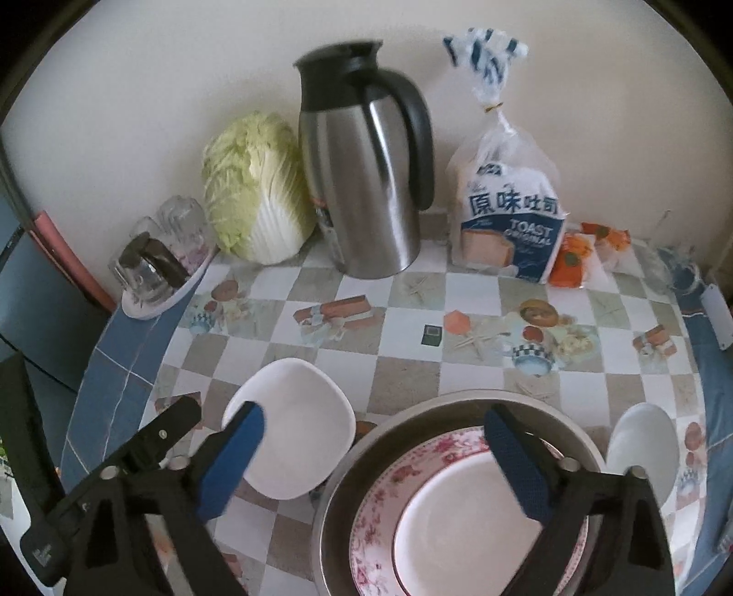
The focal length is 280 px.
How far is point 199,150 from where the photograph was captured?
1.221 feet

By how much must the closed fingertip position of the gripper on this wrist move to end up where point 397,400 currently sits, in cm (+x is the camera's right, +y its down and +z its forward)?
(2.5, 3.9, 13.6)

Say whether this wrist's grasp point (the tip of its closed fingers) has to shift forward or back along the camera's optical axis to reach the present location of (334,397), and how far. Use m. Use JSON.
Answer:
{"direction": "forward", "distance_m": 0.090}

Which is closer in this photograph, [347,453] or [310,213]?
[347,453]

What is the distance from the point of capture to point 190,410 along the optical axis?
0.142 metres

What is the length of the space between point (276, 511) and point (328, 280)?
284 millimetres

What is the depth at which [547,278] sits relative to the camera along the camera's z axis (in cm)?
30.2

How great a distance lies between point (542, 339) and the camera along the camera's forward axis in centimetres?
27.2

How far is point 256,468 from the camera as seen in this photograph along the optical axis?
0.201 metres

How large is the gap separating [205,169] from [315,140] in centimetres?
14.4

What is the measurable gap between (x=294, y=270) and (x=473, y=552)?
0.392 metres

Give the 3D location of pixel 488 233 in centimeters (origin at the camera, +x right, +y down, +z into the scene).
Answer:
(12.8, -9.8, 27.7)

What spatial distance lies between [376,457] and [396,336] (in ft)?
0.477

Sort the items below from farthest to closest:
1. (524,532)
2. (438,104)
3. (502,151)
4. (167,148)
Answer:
1. (167,148)
2. (438,104)
3. (502,151)
4. (524,532)

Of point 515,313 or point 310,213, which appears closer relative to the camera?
point 515,313

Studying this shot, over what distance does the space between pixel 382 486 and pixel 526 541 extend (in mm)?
135

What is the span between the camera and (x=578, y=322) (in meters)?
0.273

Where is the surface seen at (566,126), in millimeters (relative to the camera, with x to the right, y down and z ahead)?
(267, -269, 243)

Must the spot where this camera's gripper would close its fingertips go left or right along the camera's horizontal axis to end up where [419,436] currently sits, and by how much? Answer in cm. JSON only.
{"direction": "right", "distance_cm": 3.4}

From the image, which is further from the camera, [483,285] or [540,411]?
[483,285]

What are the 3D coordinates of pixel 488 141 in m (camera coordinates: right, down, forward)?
(0.119, -0.184, 0.224)

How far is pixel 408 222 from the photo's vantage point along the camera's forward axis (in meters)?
0.312

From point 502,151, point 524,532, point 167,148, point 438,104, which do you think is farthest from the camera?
point 167,148

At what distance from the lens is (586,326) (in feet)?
0.881

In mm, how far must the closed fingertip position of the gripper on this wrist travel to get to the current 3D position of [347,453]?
83

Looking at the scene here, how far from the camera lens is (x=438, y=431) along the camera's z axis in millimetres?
190

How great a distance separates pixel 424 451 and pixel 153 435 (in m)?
0.174
